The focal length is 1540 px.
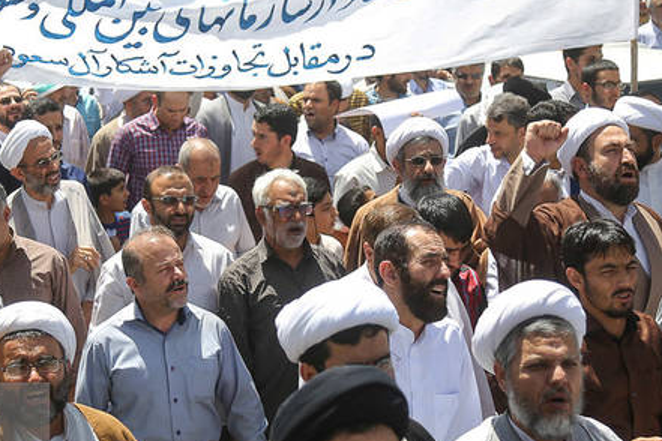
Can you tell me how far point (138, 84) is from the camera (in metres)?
7.44

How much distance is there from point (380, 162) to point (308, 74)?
0.64 metres

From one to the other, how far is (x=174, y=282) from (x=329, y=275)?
101 centimetres

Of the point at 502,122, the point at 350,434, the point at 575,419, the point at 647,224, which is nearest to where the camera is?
the point at 350,434

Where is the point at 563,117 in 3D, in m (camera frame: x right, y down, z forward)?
(1.10, -0.49, 7.43)

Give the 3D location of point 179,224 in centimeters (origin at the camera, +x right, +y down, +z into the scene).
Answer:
(-62, 2, 626)

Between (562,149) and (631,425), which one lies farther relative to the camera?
(562,149)

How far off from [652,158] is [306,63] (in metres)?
1.78

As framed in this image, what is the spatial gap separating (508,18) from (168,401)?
322cm

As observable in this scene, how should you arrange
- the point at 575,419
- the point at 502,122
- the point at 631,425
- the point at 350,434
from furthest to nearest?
the point at 502,122 > the point at 631,425 > the point at 575,419 > the point at 350,434

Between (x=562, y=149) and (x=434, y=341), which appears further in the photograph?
(x=562, y=149)

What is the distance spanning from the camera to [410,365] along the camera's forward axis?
482 centimetres

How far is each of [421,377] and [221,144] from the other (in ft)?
16.3

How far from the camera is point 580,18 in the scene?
755 cm

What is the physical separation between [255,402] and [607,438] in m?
1.69

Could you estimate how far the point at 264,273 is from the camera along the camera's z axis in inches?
233

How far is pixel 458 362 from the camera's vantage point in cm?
484

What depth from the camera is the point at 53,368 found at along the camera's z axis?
4.13 metres

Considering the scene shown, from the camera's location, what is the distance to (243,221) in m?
7.11

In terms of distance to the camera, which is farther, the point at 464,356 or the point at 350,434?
the point at 464,356

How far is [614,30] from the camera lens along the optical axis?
296 inches

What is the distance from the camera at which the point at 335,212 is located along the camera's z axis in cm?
742

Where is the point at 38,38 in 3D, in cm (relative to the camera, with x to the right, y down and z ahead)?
(-147, -92, 767)
